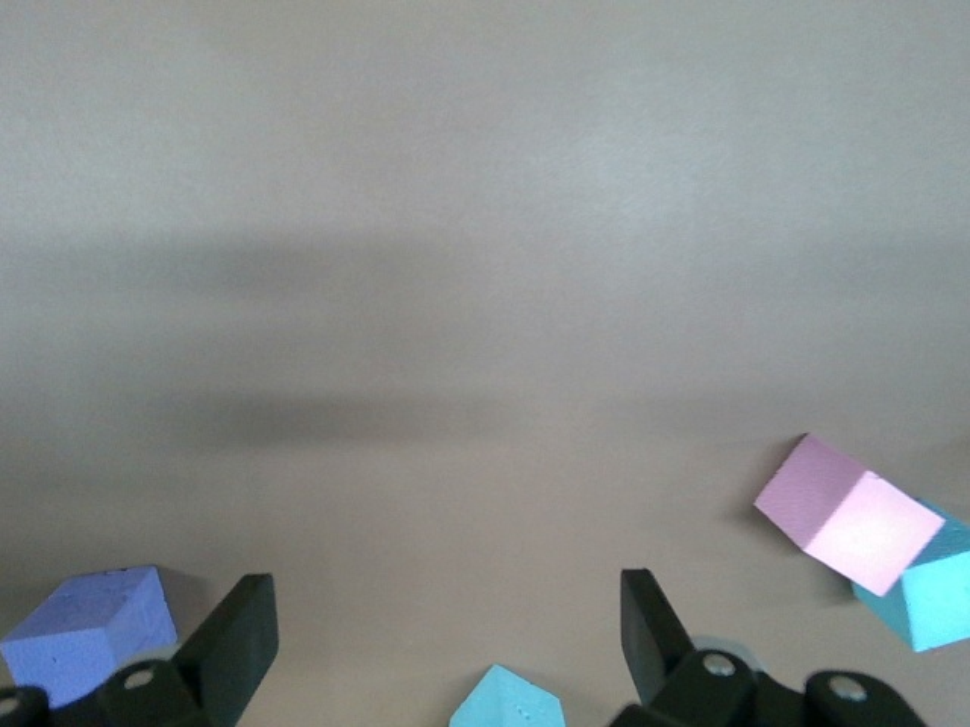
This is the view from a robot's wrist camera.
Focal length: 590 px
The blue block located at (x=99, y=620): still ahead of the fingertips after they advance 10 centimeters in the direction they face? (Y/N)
Y
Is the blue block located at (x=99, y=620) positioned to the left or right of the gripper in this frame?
left
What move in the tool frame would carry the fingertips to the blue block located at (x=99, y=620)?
20.8 centimeters to the left / 10.3 centimeters down / 15.6 centimeters forward
